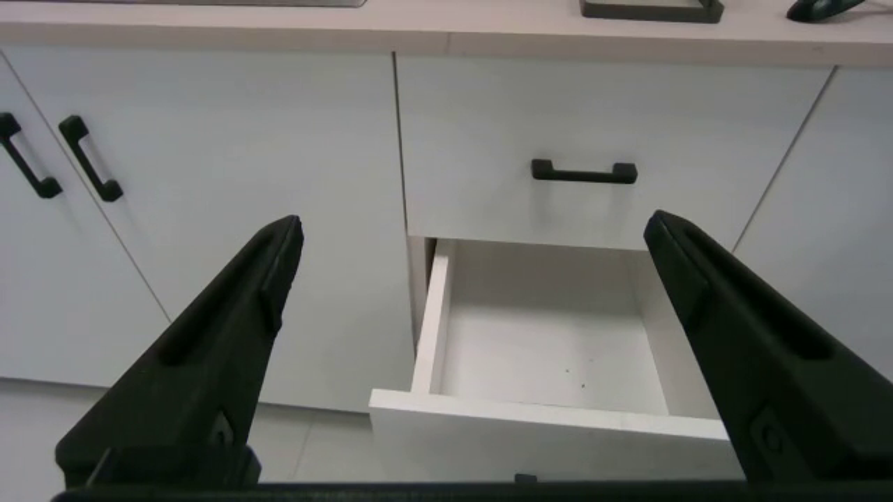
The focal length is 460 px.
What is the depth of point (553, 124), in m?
0.431
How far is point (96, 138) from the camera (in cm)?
49.4
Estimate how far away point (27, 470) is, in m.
0.859
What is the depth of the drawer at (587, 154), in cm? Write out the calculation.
Real span ≈ 36.2 cm
Edges: (404, 149), (780, 160)
Span in pixels = √((780 − 404)² + (160 − 149)²) = 376 px
Distance from the camera = focal length × real span / span in pixels = 460 × 36.2 / 376 = 44.3 cm
